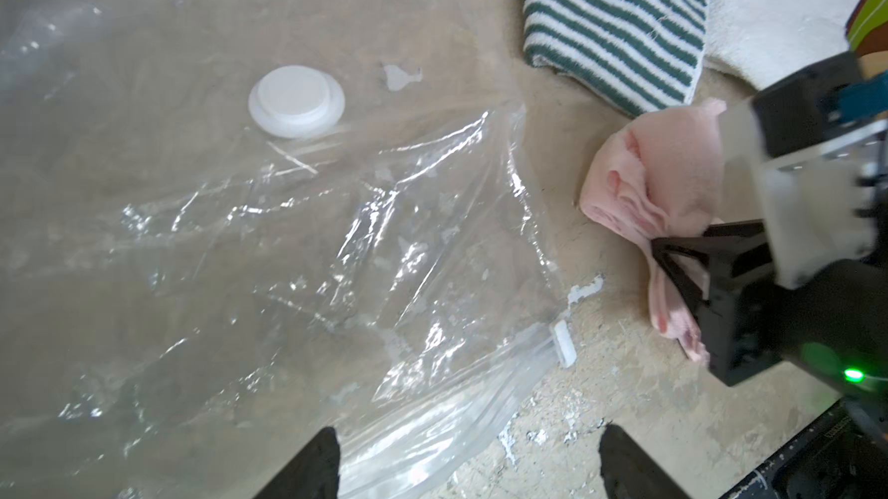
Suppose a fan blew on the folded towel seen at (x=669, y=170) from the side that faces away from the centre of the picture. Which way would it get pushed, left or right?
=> left
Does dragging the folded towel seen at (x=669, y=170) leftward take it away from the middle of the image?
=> no
